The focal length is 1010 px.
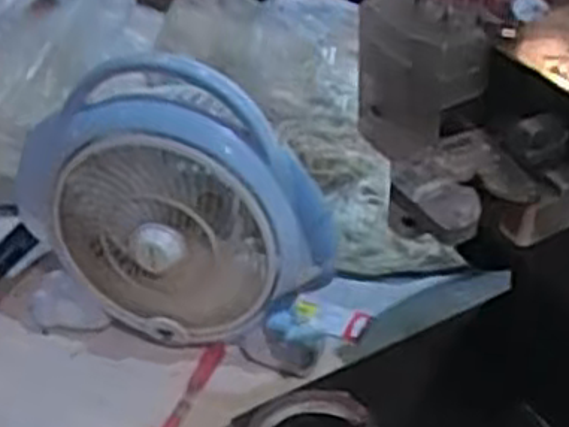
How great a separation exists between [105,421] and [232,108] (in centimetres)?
28.6

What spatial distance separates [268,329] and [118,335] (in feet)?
0.48

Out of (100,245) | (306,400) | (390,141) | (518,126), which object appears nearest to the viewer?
(518,126)

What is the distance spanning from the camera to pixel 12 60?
106.3 cm

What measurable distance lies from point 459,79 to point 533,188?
0.261 ft

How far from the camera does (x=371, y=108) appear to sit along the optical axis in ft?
1.98

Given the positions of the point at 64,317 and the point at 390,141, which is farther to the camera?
the point at 64,317

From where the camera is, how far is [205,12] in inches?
40.07

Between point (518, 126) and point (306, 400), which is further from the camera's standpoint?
point (306, 400)

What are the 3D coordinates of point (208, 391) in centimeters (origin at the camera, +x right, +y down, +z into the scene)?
(-6.5, 15.3, 87.1)

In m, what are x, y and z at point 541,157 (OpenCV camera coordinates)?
(0.129, -0.029, 0.502)

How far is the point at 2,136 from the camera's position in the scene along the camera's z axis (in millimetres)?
1027

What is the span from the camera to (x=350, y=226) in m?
0.94

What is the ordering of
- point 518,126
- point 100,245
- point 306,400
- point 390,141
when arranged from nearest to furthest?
1. point 518,126
2. point 390,141
3. point 306,400
4. point 100,245

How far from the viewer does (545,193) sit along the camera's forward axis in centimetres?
49.3

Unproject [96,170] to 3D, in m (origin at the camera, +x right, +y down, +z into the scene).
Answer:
(-0.145, -0.032, 0.815)

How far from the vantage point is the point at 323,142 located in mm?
965

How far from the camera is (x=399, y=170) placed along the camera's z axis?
509 millimetres

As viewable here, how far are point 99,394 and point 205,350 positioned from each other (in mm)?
97

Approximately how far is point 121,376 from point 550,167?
0.52m

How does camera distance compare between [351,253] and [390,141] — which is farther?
[351,253]

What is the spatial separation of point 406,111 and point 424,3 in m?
0.07

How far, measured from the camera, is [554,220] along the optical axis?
1.632ft
